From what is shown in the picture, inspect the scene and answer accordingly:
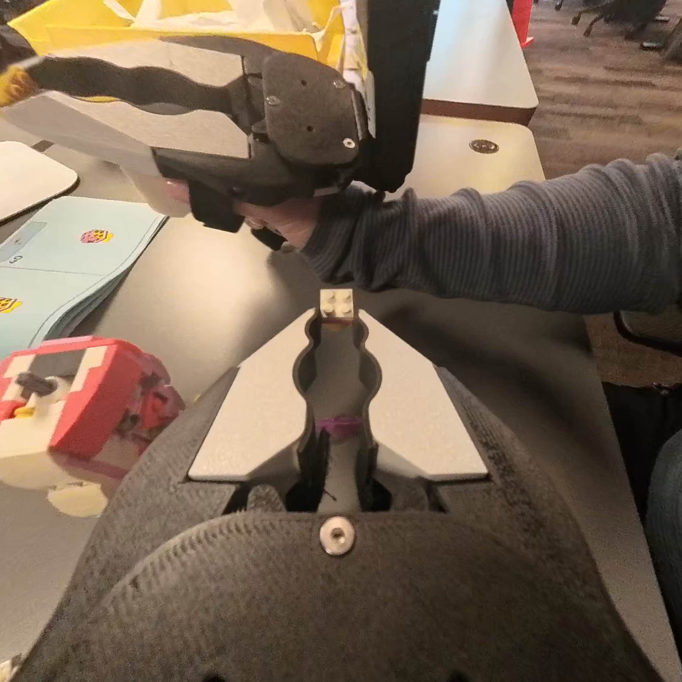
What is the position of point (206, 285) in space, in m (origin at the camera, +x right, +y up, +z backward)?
(-0.108, 0.044, -0.229)

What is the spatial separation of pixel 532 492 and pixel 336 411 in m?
0.123

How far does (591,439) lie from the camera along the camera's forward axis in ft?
0.548

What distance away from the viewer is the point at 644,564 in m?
0.136

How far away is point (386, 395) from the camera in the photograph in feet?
0.278

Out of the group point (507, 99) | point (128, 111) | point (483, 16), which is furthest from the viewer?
point (483, 16)

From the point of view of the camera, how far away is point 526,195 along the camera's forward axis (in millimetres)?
183

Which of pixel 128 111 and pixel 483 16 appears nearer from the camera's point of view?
pixel 128 111

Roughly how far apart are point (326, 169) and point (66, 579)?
230 mm

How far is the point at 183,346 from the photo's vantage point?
198mm

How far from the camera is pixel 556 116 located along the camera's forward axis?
1.893 m

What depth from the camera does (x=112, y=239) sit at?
0.837 feet

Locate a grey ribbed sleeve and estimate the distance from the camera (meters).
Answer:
[497,244], 0.179 meters

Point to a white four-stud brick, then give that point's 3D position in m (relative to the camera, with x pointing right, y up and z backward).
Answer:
(336, 304), at (-0.002, 0.018, -0.140)

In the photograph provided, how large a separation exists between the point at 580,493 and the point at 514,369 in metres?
0.074

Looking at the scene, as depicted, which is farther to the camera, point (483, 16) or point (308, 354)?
point (483, 16)

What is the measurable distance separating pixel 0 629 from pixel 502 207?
326 mm

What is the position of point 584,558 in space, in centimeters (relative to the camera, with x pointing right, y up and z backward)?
(4.3, -3.9, -5.1)

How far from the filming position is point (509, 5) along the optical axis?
50.76 inches
